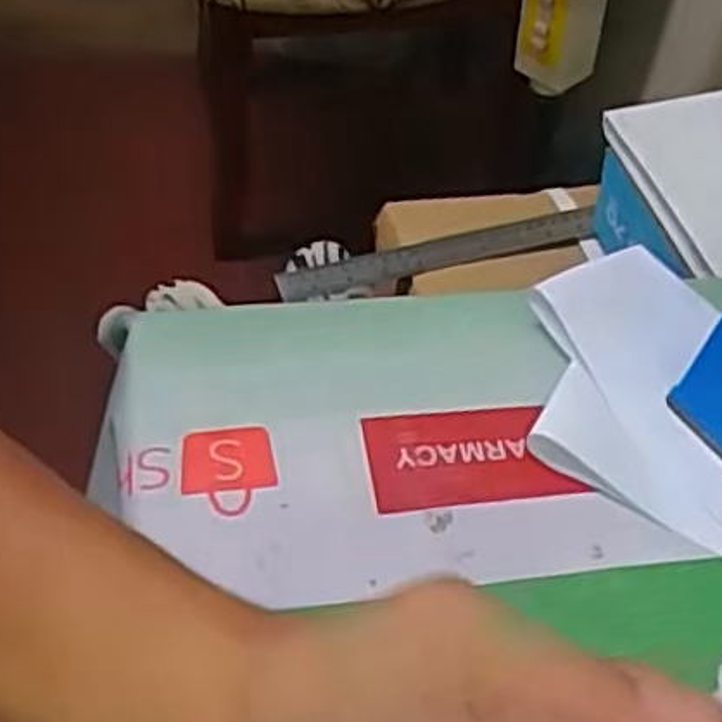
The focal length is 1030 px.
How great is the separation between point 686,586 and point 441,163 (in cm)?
96.2

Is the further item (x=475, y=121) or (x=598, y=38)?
(x=475, y=121)

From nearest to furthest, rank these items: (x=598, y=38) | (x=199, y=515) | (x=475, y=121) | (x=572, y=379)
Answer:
(x=199, y=515) < (x=572, y=379) < (x=598, y=38) < (x=475, y=121)

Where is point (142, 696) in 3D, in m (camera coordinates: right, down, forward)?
(-0.051, 0.079, 0.255)

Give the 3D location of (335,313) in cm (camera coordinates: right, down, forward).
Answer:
(-1.0, -2.1, 44.6)

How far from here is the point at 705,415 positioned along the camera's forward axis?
0.409 m

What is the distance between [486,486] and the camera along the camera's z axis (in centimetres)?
38.4

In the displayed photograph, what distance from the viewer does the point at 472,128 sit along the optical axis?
1228 mm

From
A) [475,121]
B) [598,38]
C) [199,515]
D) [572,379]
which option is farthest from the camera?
[475,121]

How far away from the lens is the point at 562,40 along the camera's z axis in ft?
3.359

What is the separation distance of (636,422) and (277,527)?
14.9cm

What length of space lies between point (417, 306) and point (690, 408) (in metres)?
0.123

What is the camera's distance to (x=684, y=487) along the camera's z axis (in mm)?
390

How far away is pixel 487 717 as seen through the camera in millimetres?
234

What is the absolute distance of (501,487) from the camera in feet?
1.261

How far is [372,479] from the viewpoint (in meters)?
0.383

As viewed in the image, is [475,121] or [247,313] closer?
[247,313]

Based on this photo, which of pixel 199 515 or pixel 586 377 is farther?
pixel 586 377

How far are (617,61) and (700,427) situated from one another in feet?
2.580

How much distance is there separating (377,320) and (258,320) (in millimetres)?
50

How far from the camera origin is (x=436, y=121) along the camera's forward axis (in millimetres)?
1241

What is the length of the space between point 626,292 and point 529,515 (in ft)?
0.412

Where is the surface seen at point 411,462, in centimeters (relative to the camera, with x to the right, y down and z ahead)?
(2.0, 3.7, 38.7)
